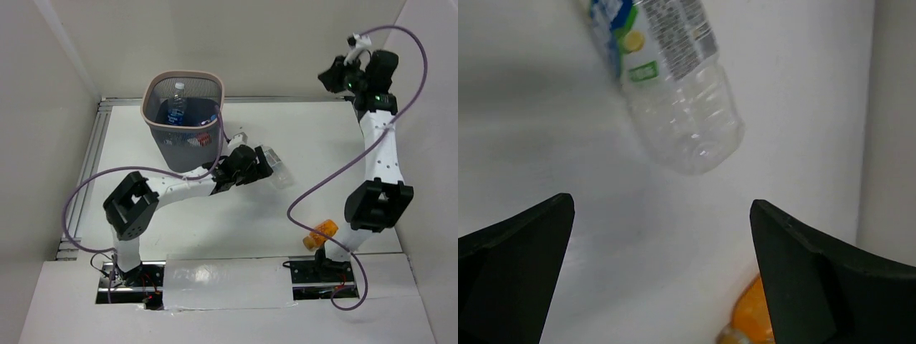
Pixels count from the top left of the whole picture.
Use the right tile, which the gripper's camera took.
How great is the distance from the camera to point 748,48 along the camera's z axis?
1.065 feet

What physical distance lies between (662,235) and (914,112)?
0.42 meters

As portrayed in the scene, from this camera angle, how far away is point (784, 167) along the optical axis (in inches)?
15.48

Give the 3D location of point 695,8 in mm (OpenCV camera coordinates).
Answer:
(5, -98, 195)

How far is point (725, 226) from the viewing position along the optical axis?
341 millimetres

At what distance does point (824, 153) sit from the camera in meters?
0.45

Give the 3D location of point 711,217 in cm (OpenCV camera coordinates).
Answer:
(2.4, 4.4, 32.5)

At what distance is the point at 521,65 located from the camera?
194mm

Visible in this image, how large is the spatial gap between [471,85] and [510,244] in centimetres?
13.3

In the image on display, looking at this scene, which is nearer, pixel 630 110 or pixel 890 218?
pixel 630 110

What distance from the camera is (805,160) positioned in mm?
422

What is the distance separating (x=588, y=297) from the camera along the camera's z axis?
24.9cm

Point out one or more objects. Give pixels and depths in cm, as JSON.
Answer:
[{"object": "short orange bottle", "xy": [752, 332], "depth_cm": 34.3}]

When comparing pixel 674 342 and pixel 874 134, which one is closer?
pixel 674 342

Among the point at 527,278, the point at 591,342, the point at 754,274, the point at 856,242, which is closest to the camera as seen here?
the point at 527,278

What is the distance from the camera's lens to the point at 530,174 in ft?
0.68

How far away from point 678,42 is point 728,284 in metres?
0.26

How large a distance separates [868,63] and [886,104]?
0.225 feet
